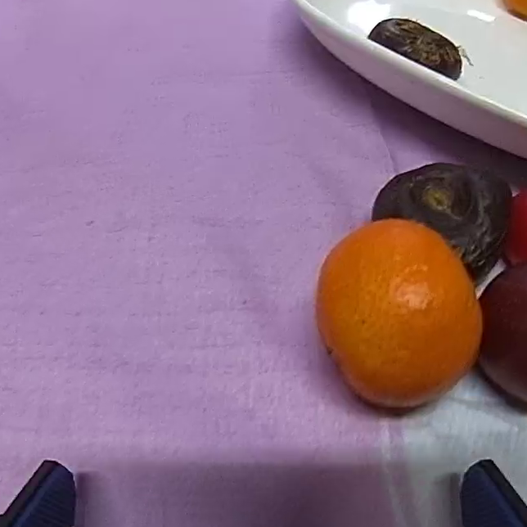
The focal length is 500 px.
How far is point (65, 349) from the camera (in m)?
0.14
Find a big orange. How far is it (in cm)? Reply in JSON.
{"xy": [398, 312], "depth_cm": 10.3}
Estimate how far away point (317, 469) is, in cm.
12.3
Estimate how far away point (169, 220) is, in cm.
16.3
